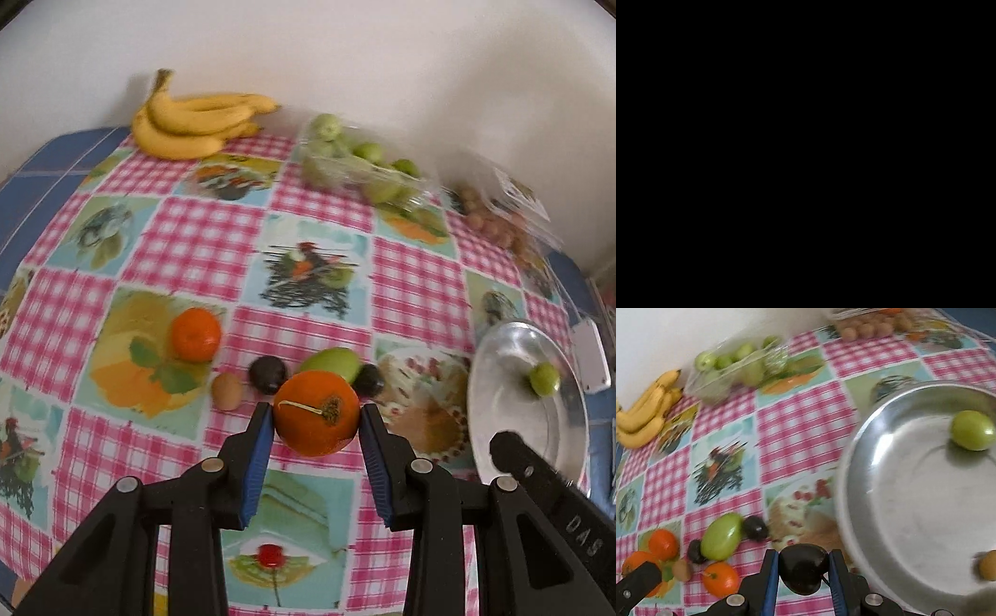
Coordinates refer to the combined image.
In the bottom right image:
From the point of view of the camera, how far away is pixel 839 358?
33.3 cm

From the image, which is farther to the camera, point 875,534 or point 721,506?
point 721,506

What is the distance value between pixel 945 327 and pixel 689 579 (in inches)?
21.66

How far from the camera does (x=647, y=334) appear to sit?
360 mm

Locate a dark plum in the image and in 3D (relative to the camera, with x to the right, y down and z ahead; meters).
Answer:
(803, 571), at (-0.001, 0.054, 0.107)

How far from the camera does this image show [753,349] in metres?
0.40

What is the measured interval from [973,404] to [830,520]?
0.20 metres

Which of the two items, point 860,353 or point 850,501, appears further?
point 860,353

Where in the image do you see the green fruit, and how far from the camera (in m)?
(973, 430), 0.176 m

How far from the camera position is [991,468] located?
18.0 centimetres

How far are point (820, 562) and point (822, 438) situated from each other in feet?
0.58

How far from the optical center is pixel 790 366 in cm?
37.2

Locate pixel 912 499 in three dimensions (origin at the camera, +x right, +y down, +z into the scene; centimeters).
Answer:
(9.7, 3.1, 19.5)

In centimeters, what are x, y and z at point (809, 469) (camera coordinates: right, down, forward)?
(0.4, 0.8, 24.9)

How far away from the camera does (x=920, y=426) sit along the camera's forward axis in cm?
22.7

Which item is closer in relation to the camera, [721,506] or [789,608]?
[789,608]

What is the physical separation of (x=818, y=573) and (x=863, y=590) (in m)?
0.03

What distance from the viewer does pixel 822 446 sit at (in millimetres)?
261

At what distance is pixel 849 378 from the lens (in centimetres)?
30.1
